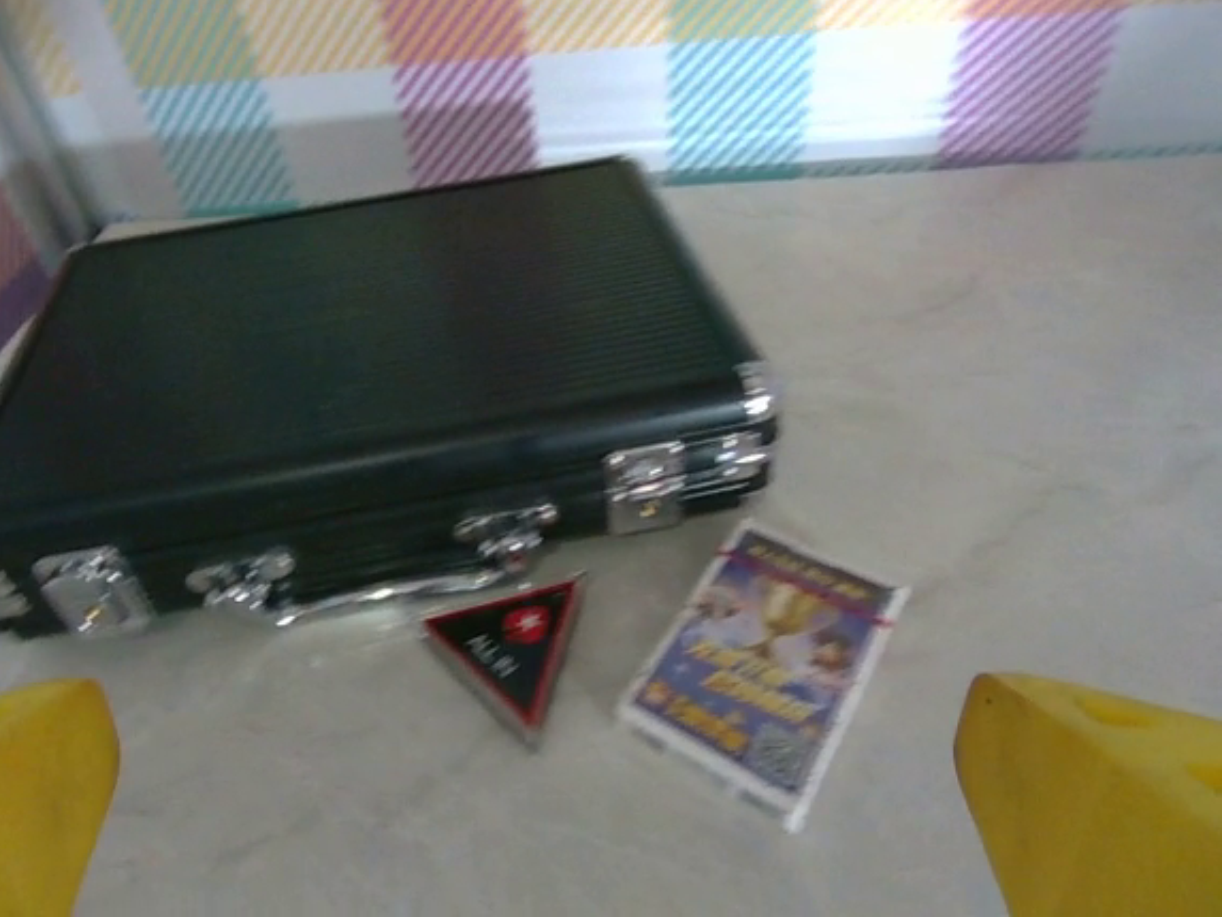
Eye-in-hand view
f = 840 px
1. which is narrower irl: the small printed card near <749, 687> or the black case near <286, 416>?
the small printed card
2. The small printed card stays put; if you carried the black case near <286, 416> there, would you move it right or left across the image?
right
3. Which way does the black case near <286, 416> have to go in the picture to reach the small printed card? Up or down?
down
